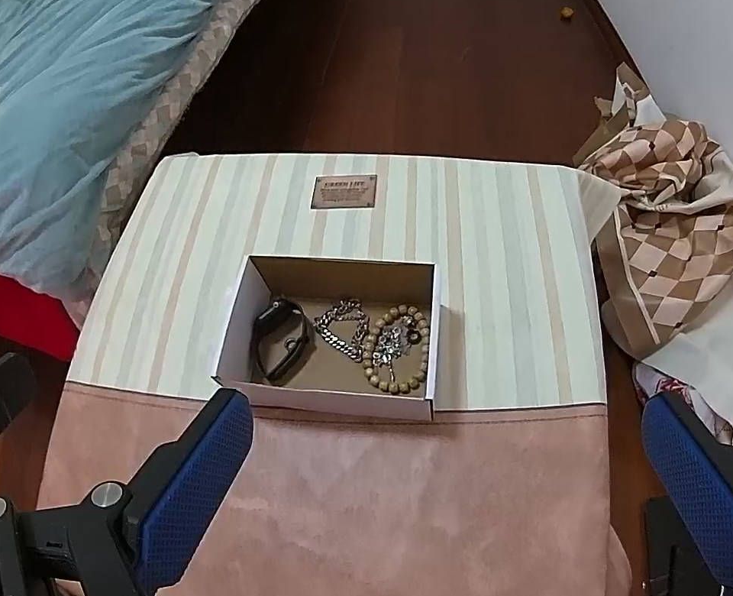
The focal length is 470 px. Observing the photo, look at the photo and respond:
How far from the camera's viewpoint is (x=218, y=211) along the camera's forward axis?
55.6cm

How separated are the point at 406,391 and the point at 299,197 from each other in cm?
26.7

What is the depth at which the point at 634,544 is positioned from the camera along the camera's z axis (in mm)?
667

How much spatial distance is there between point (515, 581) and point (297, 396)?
237 millimetres

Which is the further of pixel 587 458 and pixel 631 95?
pixel 631 95

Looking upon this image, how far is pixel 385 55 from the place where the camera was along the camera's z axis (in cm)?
141.2

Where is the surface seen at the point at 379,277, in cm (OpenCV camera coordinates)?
(1.2, -1.8, 42.6)

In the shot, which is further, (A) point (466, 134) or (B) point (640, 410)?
(A) point (466, 134)

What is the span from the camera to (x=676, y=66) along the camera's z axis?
2.969 ft

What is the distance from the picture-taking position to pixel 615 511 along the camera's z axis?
704 millimetres

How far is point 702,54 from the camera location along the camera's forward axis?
77.1 centimetres

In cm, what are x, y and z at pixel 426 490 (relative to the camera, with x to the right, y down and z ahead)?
(4.6, 16.4, 37.5)

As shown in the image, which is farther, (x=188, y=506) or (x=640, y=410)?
(x=640, y=410)

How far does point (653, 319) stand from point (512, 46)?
3.721 ft

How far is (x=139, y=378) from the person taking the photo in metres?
0.462

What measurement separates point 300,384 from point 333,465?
0.269 ft

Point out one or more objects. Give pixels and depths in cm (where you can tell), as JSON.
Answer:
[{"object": "table", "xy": [374, 542], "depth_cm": 36.0}, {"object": "chunky silver chain", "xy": [343, 328]}, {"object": "wooden bead bracelet", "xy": [401, 351]}, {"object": "black watch-like band", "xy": [279, 340]}, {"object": "small white cardboard box", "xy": [237, 321], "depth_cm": 41.1}]

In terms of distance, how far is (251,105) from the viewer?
1364mm
